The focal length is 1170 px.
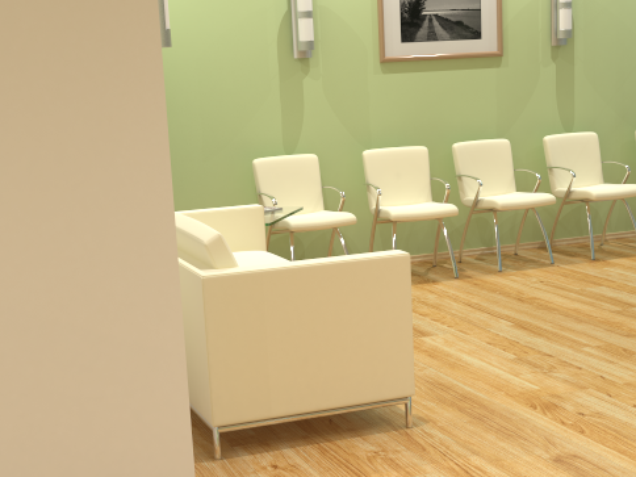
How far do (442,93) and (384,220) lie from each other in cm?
115

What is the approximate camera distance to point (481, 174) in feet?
28.4

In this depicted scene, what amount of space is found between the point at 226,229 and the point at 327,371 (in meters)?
2.00

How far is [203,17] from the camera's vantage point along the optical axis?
8029 millimetres

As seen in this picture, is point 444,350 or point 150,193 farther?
point 444,350

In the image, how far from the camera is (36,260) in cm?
378

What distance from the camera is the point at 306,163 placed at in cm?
825

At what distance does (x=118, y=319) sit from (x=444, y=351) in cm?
256

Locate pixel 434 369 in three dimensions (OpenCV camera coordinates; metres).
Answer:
(0.57, 0.65, 5.72)

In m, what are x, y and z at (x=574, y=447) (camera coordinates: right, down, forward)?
(1.00, 0.81, 4.48)

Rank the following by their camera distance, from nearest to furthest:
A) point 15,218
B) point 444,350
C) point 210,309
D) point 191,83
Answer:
point 15,218 → point 210,309 → point 444,350 → point 191,83

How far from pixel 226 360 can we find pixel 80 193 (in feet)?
3.33

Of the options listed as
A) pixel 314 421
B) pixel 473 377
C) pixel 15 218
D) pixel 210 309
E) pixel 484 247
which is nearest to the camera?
pixel 15 218

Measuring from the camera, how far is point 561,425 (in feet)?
15.6

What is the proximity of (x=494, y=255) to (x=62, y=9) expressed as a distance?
223 inches

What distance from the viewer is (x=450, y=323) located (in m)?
6.69

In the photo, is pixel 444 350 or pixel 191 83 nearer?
pixel 444 350

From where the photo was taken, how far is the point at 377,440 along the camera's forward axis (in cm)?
468

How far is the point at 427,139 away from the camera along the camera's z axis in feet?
28.6

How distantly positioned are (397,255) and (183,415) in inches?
46.3

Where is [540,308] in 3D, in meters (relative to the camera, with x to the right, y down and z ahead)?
(1.34, 0.42, 6.99)

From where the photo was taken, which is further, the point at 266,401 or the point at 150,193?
the point at 266,401

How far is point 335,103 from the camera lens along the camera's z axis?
27.7 ft
